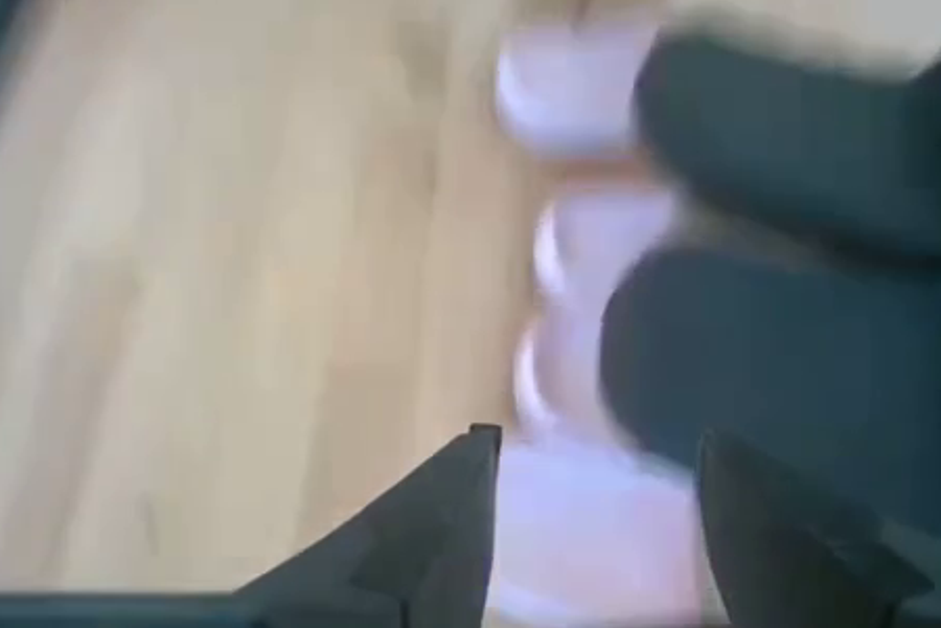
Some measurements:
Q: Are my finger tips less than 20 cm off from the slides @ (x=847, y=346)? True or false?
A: true
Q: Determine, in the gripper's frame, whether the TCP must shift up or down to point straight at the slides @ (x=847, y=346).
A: down
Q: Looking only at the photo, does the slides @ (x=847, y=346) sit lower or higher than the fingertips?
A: higher
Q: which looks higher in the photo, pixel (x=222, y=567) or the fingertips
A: the fingertips
